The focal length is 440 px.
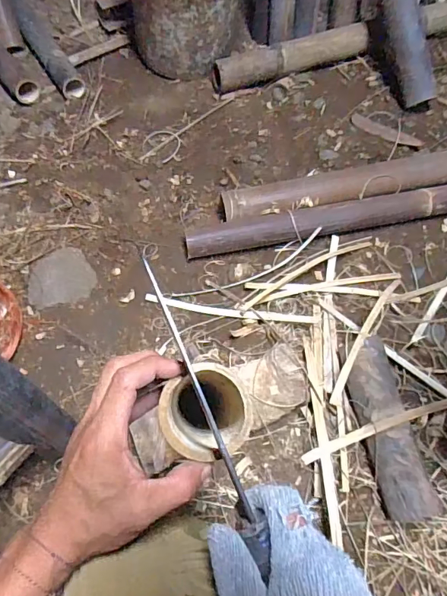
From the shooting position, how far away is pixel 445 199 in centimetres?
90.9

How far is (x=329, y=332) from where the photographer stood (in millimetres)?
805

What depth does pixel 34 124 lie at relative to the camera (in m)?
1.07

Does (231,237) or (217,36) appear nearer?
(231,237)

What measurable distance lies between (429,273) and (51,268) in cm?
75.8

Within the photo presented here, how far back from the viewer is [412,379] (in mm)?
764

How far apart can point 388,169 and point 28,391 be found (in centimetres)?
81.1

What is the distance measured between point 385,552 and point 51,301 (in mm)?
695

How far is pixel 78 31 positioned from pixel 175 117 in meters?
0.43

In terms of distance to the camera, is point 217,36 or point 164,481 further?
point 217,36

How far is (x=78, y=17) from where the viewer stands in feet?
4.04

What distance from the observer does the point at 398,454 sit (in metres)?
0.66

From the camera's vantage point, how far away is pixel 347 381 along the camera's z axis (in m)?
0.73

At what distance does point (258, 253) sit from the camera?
0.91 m

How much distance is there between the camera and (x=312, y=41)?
1.13 metres

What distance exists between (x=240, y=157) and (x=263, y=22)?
17.18 inches

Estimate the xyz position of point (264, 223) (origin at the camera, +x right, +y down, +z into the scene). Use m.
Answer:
(0.081, -0.150, 0.877)

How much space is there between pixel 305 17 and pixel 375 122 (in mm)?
363

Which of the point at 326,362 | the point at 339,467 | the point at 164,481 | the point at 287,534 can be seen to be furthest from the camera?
the point at 326,362

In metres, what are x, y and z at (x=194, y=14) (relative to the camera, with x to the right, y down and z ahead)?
(-0.066, -0.655, 1.005)

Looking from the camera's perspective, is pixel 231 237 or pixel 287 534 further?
pixel 231 237

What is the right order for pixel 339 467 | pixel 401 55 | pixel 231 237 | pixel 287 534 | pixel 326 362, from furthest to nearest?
1. pixel 401 55
2. pixel 231 237
3. pixel 326 362
4. pixel 339 467
5. pixel 287 534

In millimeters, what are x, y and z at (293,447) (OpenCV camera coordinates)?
(112, 242, 716)
